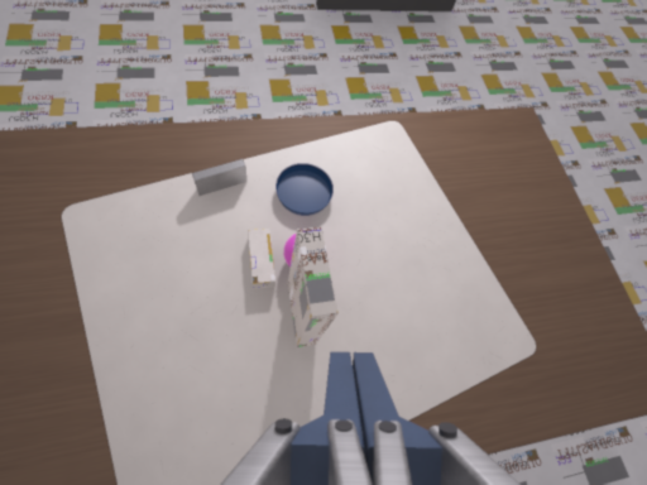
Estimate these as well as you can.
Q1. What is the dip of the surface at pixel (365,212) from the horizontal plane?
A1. 0°

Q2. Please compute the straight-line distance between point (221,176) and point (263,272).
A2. 14.3 cm

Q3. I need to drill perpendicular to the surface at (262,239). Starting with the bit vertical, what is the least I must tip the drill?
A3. 0°

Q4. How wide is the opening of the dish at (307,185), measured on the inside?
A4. 7.9 cm

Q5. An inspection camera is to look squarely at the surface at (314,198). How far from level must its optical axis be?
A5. 90°

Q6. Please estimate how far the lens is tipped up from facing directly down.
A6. 25°

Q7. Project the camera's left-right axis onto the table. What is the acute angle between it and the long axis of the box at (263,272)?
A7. 81°

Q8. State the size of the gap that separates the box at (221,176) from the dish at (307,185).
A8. 4.1 cm

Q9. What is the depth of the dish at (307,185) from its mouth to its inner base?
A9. 1.4 cm

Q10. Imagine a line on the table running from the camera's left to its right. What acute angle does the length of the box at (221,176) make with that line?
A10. 25°

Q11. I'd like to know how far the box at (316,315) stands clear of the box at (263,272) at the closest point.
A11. 1.6 cm

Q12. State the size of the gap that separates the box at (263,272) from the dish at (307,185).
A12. 4.2 cm

